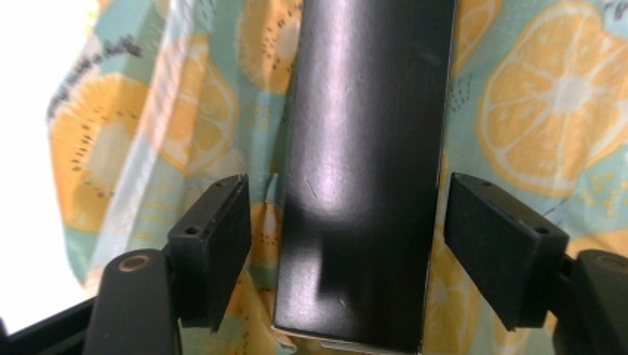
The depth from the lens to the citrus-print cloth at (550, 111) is 8.6 cm.
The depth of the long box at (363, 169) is 8.9 cm.
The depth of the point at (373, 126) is 8.8 cm.
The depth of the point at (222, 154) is 11.8 cm.
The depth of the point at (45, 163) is 19.1 cm.
